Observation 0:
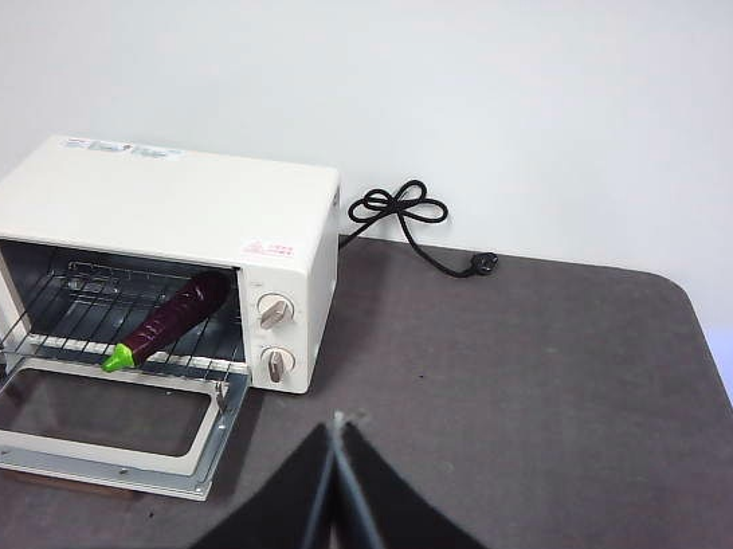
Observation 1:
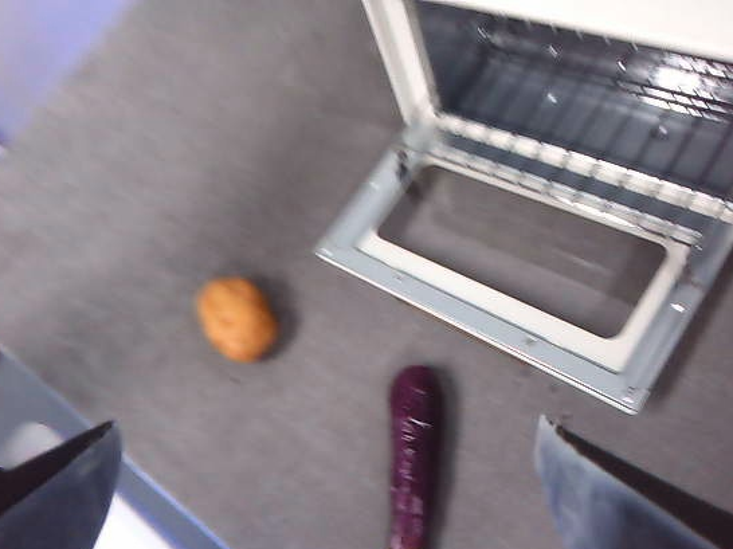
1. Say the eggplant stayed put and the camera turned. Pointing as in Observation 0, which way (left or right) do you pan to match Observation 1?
left
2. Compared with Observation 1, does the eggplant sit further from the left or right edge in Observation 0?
right
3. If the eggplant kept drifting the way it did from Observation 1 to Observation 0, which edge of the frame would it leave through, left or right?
left
